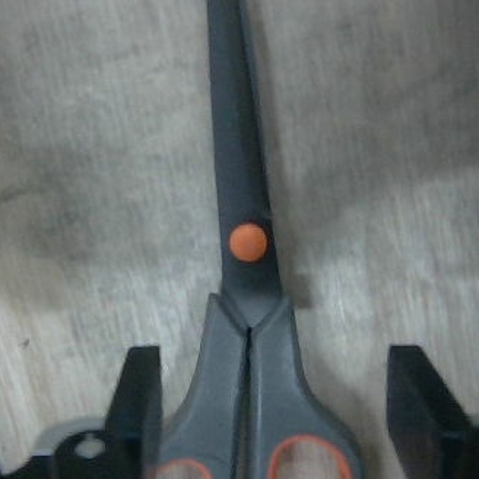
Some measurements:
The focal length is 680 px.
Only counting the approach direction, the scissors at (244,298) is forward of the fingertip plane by 2.6cm.
